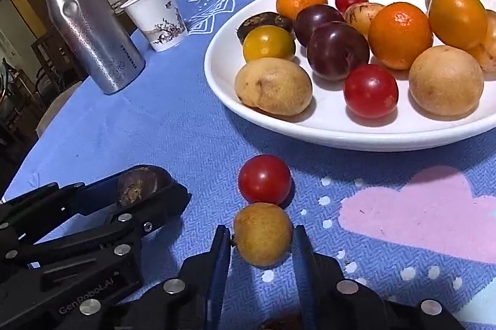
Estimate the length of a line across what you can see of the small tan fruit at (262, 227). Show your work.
Physical size ≈ 2.9 cm
Edge pixels: (262, 202), (262, 266)
Size in the image = 266 - 202 = 64 px
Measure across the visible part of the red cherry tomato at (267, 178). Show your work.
Physical size ≈ 2.6 cm
Edge pixels: (238, 177), (291, 180)
Size in the image = √((291 - 238)² + (180 - 177)²) = 53 px
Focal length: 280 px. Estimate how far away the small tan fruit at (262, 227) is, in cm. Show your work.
Distance = focal length · physical size / size in the image = 280 · 2.9 / 64 = 12.7 cm
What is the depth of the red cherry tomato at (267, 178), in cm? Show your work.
Distance = focal length · physical size / size in the image = 280 · 2.6 / 53 = 13.7 cm
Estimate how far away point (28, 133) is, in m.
2.448
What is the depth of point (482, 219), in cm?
10.2
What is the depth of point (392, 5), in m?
0.140
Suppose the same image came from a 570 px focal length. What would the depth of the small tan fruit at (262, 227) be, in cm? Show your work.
Distance = focal length · physical size / size in the image = 570 · 2.9 / 64 = 25.8 cm
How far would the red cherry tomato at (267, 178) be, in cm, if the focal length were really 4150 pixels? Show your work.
Distance = focal length · physical size / size in the image = 4150 · 2.6 / 53 = 203.6 cm
